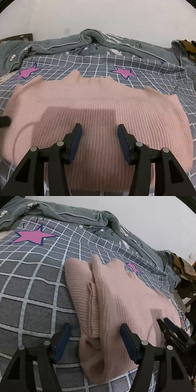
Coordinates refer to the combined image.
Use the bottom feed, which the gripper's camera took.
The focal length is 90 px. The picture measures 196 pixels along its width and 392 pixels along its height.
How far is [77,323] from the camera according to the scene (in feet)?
0.372

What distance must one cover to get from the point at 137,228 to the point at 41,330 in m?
1.042

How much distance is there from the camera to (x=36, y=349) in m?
0.058

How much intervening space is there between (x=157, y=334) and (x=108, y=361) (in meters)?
0.122

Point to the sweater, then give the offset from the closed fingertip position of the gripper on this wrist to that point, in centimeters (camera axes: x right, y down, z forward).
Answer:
(112, 301), offset (2.2, -3.4, -1.0)

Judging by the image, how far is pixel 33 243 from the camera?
0.182 meters

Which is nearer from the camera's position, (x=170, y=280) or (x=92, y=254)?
(x=92, y=254)

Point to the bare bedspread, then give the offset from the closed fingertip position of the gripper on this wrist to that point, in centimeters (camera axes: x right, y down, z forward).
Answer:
(22,289), offset (-9.9, -5.2, -3.3)

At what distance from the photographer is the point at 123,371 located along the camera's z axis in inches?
3.26

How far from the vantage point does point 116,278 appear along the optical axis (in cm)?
17.5

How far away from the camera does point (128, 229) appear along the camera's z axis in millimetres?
710

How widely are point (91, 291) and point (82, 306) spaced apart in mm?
23

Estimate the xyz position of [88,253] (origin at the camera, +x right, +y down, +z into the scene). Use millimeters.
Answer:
(-30, -135, 289)

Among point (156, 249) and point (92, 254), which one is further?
point (156, 249)

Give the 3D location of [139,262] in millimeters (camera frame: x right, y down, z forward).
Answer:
(260, -204, 520)

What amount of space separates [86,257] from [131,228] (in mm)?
787

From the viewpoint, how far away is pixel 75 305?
0.389 feet

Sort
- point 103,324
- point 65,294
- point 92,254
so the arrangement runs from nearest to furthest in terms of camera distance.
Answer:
point 103,324, point 65,294, point 92,254

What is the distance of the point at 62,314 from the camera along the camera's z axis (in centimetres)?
11.0
